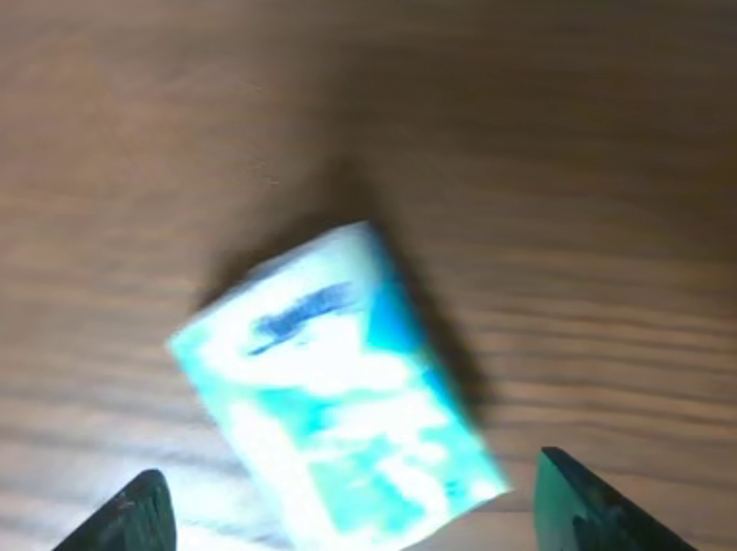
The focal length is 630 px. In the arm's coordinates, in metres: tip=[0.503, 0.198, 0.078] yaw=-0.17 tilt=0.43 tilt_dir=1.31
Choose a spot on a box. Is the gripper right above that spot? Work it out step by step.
Box: pixel (341, 405)
Spot straight below the gripper: (326, 441)
Error right in the image ~ 0.003 m
Error up in the image ~ 0.009 m
Image right, in the arm's axes = (cos(yaw), sin(yaw)) = (cos(-0.17), sin(-0.17)) = (0.986, -0.169)
Image up, in the arm's axes = (-sin(yaw), cos(yaw)) = (0.169, 0.986)
Move = error right * image right + error up * image up = 0.003 * (0.986, -0.169) + 0.009 * (0.169, 0.986) = (0.004, 0.008) m
Goal = tip + move = (0.503, 0.198) + (0.004, 0.008) = (0.507, 0.206) m
Distance to move = sqrt(0.004**2 + 0.008**2) = 0.009 m
Lined up (within 0.02 m)? 0.009 < 0.02, so yes
